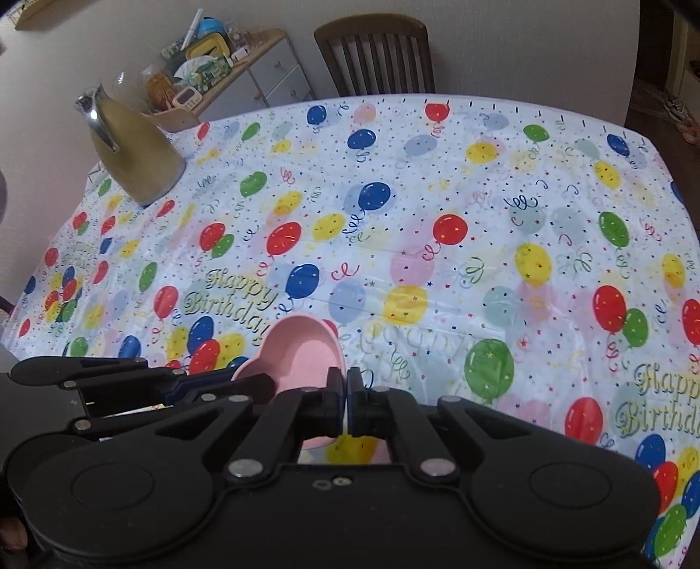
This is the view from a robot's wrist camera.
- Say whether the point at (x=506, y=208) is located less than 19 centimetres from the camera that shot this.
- Nope.
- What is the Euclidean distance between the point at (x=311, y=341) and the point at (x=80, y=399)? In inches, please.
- About 5.1 inches.
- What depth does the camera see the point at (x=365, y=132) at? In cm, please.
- About 44.2 centimetres.
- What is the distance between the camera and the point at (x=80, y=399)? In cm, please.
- About 11.5 centimetres.
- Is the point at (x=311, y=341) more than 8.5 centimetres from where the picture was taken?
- Yep.
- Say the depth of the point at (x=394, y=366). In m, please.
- About 0.275 metres.
